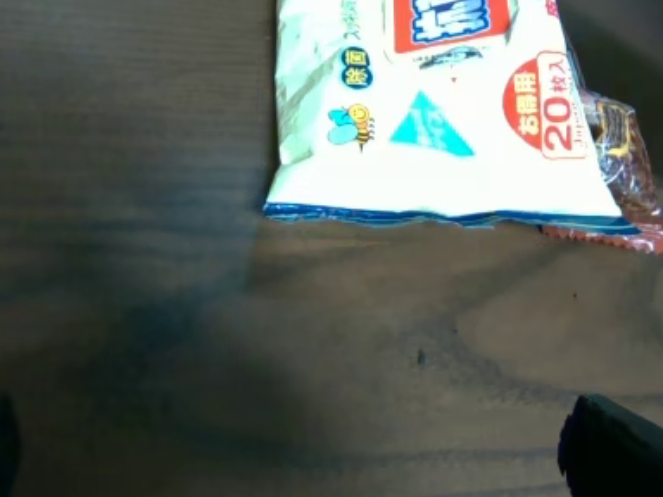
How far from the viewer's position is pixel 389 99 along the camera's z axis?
0.623ft

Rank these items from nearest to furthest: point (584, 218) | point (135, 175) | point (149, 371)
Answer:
point (149, 371), point (135, 175), point (584, 218)

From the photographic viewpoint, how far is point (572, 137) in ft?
0.646

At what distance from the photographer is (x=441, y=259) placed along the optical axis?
216 millimetres

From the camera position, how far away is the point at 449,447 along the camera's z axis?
0.619 ft

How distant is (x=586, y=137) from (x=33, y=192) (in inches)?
7.30

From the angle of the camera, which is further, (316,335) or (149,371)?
(316,335)

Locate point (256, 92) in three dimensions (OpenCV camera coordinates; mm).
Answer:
(-30, -61, 215)

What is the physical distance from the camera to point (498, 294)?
8.65 inches

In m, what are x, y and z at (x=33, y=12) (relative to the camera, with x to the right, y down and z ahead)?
(-0.109, -0.086, 0.193)

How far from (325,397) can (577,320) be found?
11.1 centimetres

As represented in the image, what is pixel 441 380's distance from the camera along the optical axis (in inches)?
7.76

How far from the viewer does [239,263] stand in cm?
18.6

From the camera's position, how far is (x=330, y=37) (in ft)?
0.652

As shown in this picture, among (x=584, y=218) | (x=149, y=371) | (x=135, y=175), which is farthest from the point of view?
(x=584, y=218)

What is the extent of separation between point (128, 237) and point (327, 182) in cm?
6.6

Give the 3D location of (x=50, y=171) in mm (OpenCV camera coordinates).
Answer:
(-91, -25, 174)

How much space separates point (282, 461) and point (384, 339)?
0.175 ft

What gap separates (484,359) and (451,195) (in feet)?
0.200

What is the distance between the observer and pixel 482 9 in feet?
0.649

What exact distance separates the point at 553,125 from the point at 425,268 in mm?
66

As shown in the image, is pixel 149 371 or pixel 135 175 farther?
pixel 135 175

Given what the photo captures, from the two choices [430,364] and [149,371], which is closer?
[149,371]
